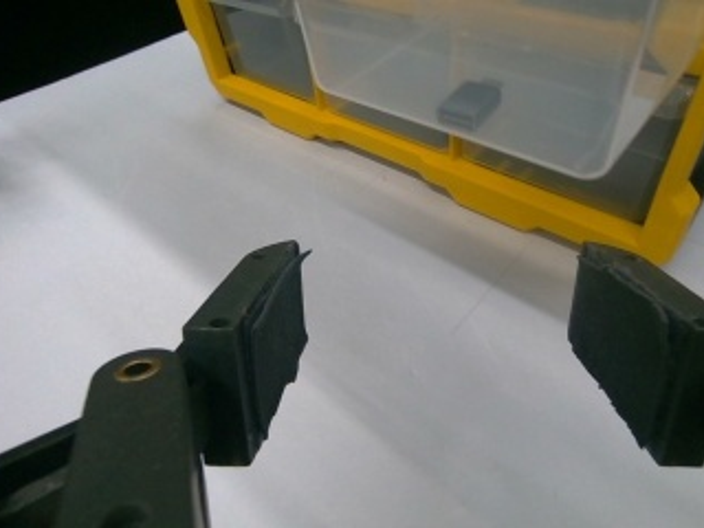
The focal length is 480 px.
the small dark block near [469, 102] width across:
1.8 cm
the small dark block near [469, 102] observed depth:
14.7 cm
